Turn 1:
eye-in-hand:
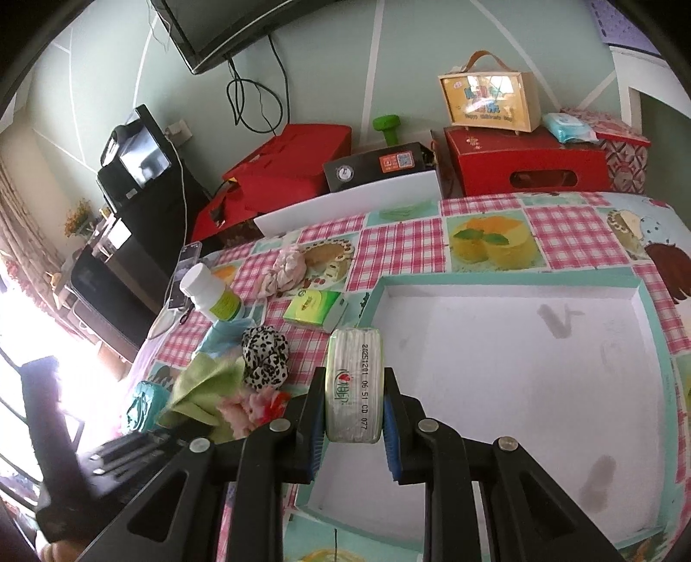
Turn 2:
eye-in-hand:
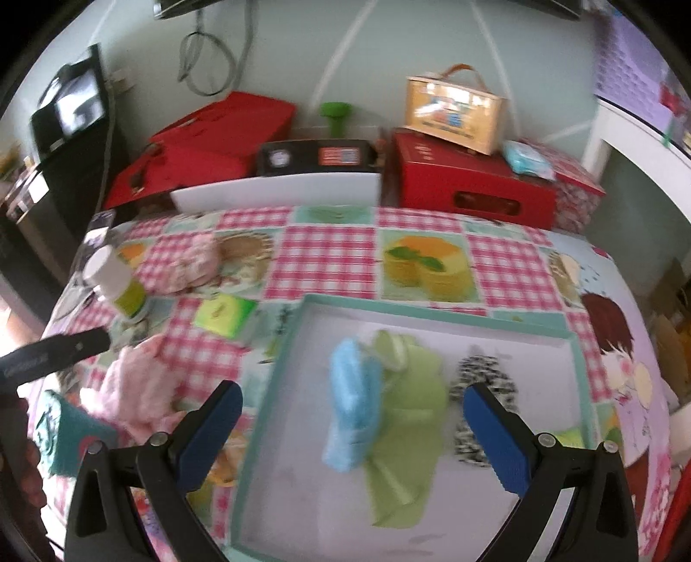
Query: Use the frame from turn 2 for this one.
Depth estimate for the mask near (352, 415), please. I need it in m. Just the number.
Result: 0.146
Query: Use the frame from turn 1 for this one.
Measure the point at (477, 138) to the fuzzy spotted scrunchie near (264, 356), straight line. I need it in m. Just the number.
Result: 0.544
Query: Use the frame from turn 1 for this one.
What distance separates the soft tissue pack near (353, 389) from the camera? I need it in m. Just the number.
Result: 0.098
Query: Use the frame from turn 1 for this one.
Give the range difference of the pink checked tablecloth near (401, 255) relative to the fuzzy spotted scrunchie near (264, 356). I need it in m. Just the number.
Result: 0.077
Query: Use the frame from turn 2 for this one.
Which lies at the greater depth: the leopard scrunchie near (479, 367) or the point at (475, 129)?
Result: point at (475, 129)
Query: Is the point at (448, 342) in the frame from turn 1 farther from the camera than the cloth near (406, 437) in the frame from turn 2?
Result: Yes
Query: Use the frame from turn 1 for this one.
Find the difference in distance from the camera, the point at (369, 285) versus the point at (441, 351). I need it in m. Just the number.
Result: 0.092
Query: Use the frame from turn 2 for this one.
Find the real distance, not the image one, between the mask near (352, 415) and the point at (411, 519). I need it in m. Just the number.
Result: 0.107
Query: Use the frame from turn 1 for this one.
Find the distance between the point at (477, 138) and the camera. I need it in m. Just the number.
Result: 0.418
